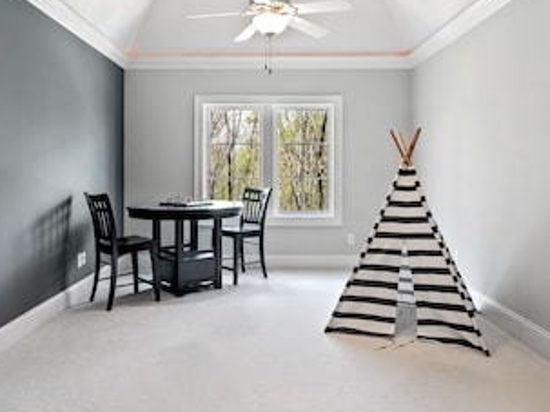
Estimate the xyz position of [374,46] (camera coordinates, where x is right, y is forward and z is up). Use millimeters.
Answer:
(1146, 6399, 1842)

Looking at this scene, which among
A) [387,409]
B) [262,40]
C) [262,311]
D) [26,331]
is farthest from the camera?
[262,40]

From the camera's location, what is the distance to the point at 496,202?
4.28m

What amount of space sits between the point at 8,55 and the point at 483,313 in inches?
155

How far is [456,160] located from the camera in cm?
515

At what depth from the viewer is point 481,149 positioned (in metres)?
4.55

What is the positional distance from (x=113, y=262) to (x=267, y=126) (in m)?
2.77

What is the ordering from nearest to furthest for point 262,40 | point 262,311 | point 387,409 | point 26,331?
point 387,409 < point 26,331 < point 262,311 < point 262,40

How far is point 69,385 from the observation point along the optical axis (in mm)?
3072

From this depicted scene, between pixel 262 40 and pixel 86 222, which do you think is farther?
pixel 262 40

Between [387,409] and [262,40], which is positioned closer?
[387,409]

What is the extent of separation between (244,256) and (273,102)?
72.5 inches

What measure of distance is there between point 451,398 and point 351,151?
407 centimetres

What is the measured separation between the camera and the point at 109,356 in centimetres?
355

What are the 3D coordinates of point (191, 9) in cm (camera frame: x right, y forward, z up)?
(-91, 605, 215)

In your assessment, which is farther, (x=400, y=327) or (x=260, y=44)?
(x=260, y=44)

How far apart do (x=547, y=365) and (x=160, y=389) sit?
2.24 meters

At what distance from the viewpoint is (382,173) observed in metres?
6.66

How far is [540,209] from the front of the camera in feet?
11.8

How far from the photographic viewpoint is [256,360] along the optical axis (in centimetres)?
350

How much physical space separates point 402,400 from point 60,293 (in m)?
2.90

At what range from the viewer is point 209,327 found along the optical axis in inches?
165

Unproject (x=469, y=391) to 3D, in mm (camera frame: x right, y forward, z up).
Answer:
(1011, 3017, -957)
